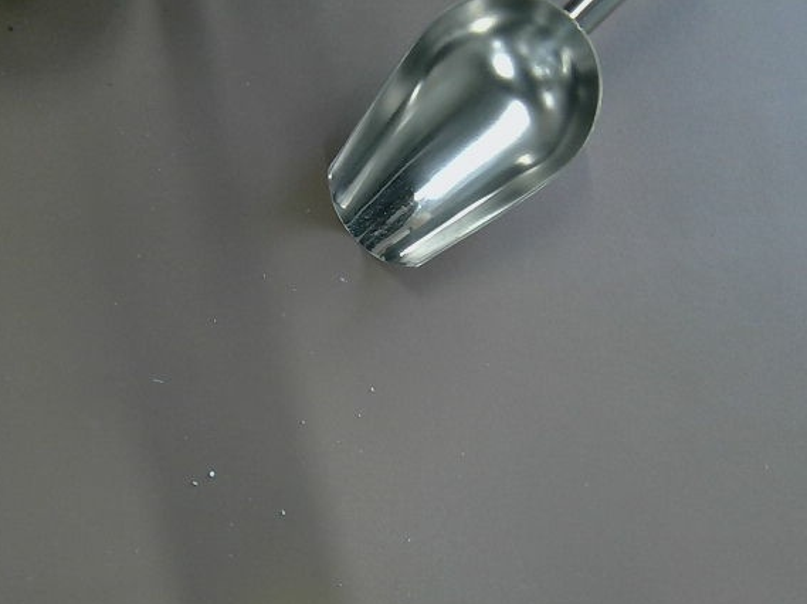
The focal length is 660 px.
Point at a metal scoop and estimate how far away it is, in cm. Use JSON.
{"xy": [465, 132], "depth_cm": 33.1}
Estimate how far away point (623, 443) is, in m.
0.356
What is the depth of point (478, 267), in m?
0.357
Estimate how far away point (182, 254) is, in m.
0.366
